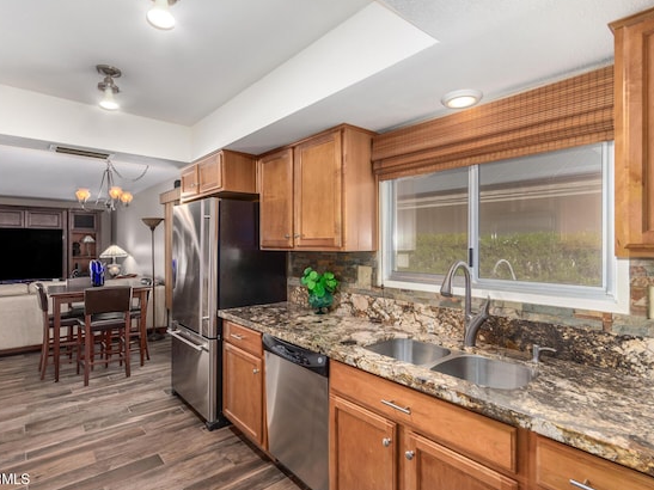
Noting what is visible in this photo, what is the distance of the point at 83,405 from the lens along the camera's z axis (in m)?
3.13

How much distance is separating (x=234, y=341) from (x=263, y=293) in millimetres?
511

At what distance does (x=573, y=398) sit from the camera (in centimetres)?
119

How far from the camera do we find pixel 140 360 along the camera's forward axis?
4274mm

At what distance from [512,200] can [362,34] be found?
1.10 meters

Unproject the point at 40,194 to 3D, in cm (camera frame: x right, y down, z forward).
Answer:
(-597, -106, 755)

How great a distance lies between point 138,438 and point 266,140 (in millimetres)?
2318

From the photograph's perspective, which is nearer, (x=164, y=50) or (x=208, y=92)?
(x=164, y=50)

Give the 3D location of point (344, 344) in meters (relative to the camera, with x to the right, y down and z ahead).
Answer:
(0.09, 0.51, 1.84)

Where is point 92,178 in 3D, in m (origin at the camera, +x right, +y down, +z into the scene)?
(-3.84, -1.08, 5.94)

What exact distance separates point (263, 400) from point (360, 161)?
163cm

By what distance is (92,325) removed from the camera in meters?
3.77

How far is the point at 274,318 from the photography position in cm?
246

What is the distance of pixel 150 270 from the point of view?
6.90 meters

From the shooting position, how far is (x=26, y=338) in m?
4.53

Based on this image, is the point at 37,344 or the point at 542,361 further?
the point at 37,344

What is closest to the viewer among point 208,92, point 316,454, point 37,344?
point 316,454

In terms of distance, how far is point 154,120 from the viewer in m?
3.05

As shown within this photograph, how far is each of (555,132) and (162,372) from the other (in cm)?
415

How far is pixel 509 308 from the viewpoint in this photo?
5.81 feet

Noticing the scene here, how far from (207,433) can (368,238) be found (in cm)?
186

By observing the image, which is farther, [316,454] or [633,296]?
[316,454]

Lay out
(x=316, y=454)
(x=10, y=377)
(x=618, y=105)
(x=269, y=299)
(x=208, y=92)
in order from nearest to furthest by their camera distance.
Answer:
(x=618, y=105)
(x=316, y=454)
(x=208, y=92)
(x=269, y=299)
(x=10, y=377)
